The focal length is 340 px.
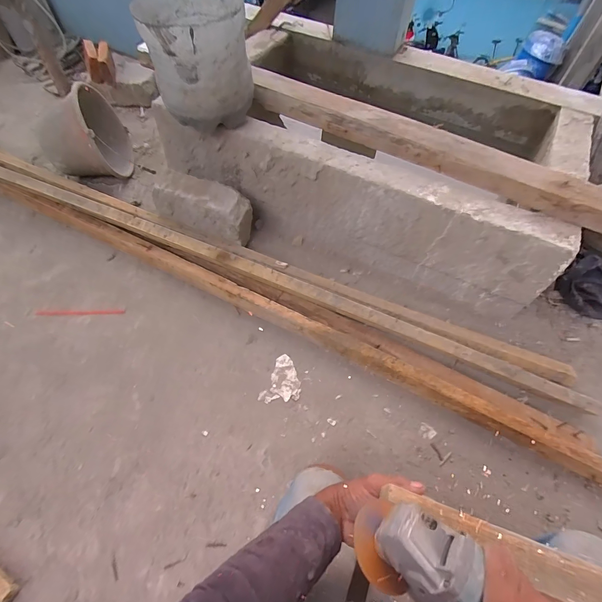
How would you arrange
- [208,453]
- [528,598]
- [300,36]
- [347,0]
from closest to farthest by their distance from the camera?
[528,598] → [208,453] → [347,0] → [300,36]

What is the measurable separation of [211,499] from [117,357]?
1.409ft

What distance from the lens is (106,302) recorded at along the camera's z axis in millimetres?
978

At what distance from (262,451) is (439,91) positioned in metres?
1.39

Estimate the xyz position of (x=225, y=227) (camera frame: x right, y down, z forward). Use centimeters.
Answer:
(-22.2, -21.2, 101.3)

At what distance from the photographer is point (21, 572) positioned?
0.64 meters

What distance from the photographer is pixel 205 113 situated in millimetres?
886

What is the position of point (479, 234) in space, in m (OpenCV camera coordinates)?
(0.433, -0.159, 0.834)

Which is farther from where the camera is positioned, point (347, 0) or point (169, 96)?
point (347, 0)

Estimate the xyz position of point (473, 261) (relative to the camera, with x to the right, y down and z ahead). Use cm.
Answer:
(45.0, -10.2, 89.9)

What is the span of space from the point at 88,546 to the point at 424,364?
84.4 cm

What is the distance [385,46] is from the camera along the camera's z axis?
1286mm

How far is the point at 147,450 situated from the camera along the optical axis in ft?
2.52

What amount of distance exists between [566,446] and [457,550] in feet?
2.25

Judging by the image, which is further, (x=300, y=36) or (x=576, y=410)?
(x=300, y=36)

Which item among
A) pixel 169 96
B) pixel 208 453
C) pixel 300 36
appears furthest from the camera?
pixel 300 36

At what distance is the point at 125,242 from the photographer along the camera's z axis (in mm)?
1049

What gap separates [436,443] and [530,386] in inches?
10.74

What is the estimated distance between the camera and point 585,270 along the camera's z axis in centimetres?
103.3

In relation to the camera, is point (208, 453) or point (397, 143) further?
point (397, 143)

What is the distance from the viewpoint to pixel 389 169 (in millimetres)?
908

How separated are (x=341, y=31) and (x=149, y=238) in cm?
105.6

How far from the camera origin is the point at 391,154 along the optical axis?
3.049ft
